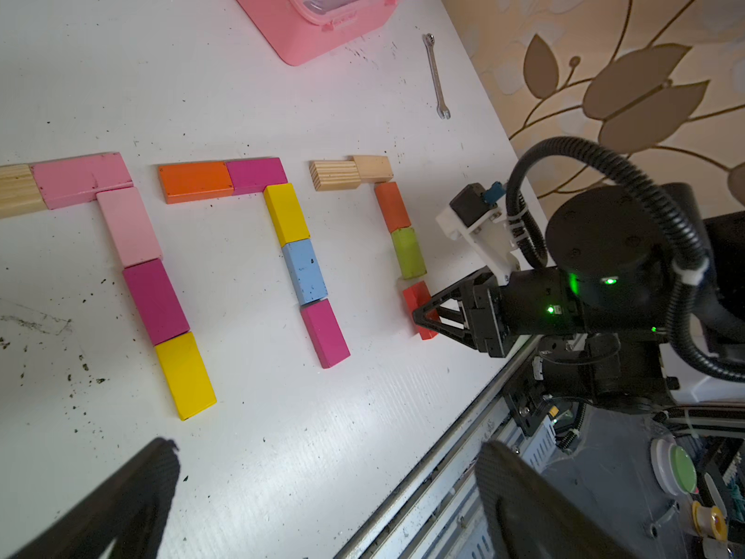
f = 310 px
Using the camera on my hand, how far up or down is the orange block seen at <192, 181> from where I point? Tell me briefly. Approximately 3.3 centimetres up.
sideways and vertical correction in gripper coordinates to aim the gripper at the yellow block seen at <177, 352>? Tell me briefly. Go 11.8 centimetres to the left and 7.0 centimetres down.
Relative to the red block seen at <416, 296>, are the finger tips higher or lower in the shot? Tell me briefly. The finger tips are lower in the shot.
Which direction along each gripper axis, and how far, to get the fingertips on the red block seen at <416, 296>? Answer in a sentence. It's 11.0 centimetres to the right, 10.7 centimetres down and 27.7 centimetres forward in the gripper's frame.
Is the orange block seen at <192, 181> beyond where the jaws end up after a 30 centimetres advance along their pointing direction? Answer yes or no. No
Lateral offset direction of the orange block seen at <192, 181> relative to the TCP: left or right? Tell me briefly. My answer: left.
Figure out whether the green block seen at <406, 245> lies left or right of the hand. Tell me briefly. That's right.
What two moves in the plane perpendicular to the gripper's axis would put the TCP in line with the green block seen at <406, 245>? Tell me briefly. You'd move 10.0 centimetres to the right and 5.6 centimetres down.
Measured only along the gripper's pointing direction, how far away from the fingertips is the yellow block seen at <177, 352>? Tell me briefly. About 13.1 centimetres.
